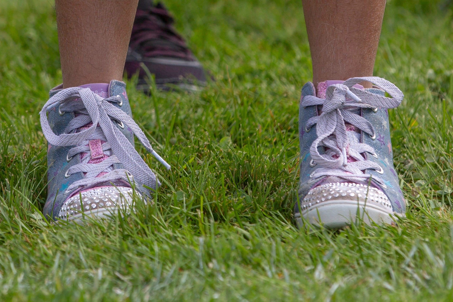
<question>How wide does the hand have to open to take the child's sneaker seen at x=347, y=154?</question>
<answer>Best guess: 7.5 cm.</answer>
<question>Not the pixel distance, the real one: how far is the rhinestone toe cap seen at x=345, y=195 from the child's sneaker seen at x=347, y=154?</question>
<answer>I'd say 4.9 cm.</answer>
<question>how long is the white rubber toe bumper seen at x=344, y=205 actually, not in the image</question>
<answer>About 6.9 cm.</answer>
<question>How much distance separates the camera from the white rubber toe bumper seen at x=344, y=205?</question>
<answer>Approximately 52.0 cm.</answer>
